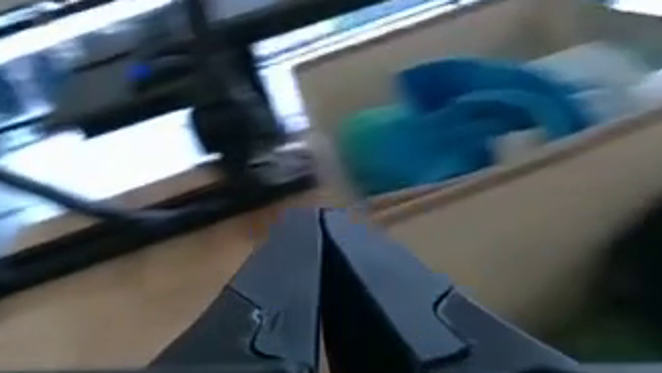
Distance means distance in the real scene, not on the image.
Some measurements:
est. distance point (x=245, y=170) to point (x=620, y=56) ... 46.6 cm
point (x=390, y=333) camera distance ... 7.0 cm
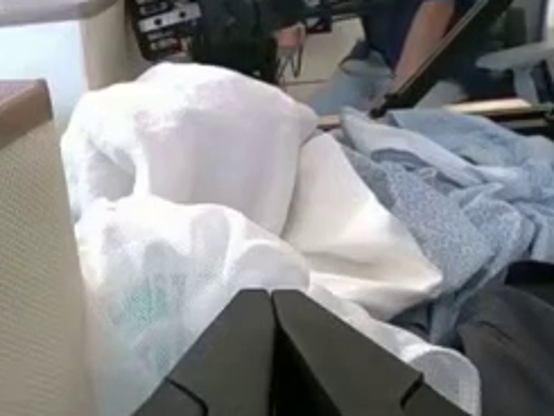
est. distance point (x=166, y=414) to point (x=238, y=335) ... 2.1 cm
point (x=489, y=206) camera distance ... 47.7 cm
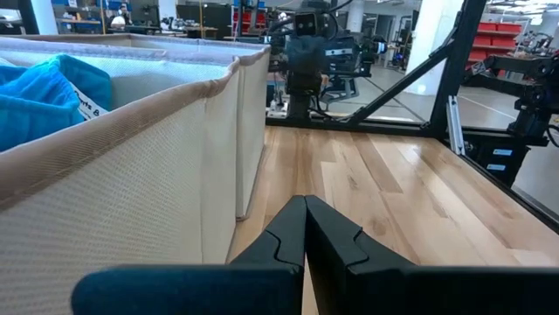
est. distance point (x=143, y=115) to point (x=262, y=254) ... 6.7 cm
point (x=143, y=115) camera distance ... 9.7 cm
